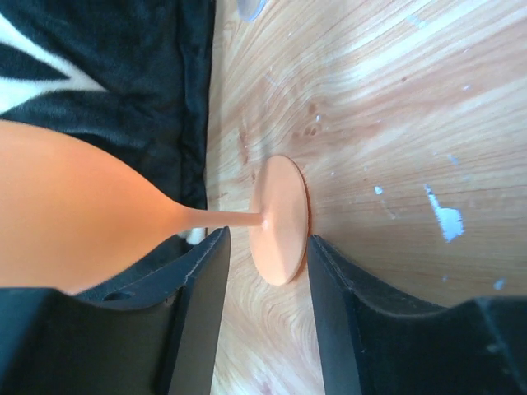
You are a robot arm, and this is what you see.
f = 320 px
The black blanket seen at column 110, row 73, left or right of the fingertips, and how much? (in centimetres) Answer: 13.1 cm left
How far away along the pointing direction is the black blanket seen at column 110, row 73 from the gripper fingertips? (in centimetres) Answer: 16.0 cm
